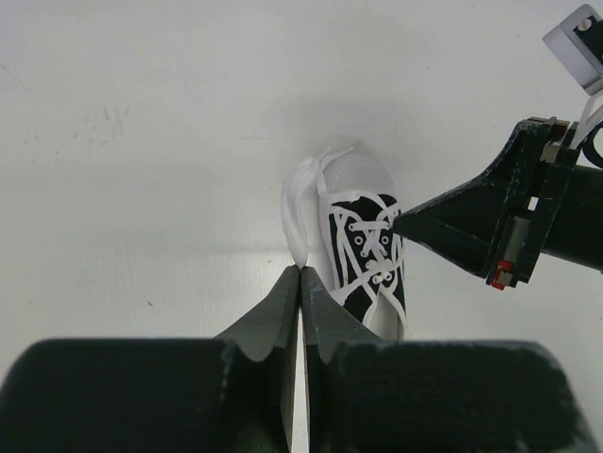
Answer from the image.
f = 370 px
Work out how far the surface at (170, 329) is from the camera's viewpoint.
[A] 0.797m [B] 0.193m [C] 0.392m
C

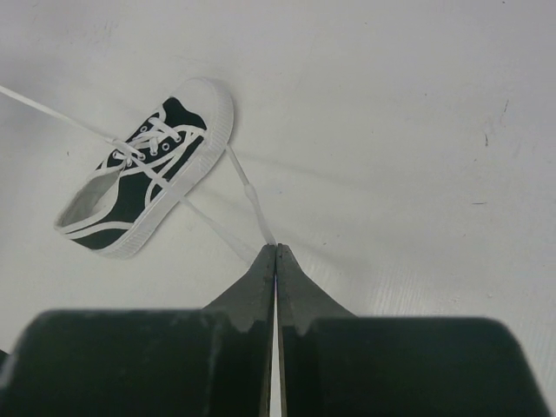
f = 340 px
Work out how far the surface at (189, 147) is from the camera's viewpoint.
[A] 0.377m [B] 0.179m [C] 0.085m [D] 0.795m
A

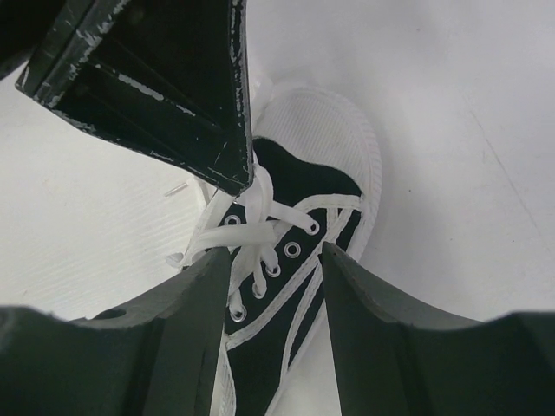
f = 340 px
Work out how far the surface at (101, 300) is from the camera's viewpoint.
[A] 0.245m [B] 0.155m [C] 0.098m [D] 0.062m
A

